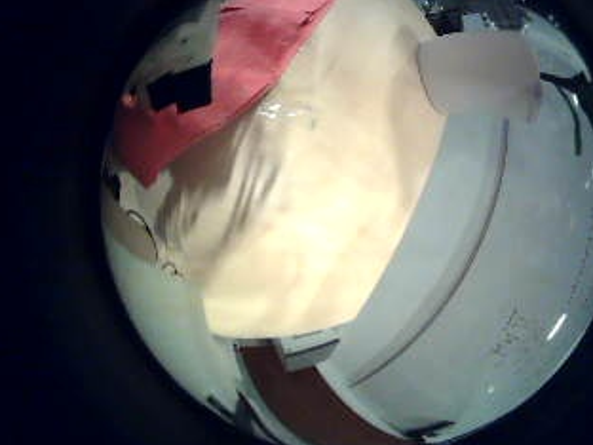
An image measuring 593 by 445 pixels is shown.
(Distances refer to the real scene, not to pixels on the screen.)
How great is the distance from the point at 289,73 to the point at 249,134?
0.07 m

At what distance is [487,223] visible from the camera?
224 mm

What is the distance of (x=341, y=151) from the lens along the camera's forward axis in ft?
0.46

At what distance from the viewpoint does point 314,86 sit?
10.3 centimetres

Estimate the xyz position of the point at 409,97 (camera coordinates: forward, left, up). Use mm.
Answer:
(115, -153, 191)

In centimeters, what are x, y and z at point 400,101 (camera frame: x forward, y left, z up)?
(11.8, -13.1, 17.3)

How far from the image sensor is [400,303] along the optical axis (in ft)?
1.94

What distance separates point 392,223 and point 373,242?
0.05 meters

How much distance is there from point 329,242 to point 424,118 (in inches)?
10.80

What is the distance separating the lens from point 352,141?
0.450ft

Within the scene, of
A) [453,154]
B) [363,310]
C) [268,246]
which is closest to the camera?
[268,246]

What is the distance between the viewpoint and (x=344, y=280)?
0.24 m

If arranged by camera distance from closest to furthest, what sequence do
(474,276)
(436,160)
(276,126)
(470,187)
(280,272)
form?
(276,126)
(280,272)
(474,276)
(470,187)
(436,160)

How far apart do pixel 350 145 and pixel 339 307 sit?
305 mm

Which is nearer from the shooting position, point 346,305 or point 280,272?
point 280,272

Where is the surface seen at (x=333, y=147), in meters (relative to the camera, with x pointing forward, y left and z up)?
(0.137, -0.035, 0.080)

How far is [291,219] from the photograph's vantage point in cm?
16.4

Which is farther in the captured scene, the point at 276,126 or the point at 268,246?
the point at 268,246

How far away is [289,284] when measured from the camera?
20.6 centimetres

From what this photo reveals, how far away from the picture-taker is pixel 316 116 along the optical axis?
0.12m

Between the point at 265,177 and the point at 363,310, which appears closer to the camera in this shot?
the point at 265,177

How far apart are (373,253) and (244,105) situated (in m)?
0.28

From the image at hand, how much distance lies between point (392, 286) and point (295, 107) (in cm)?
87.7
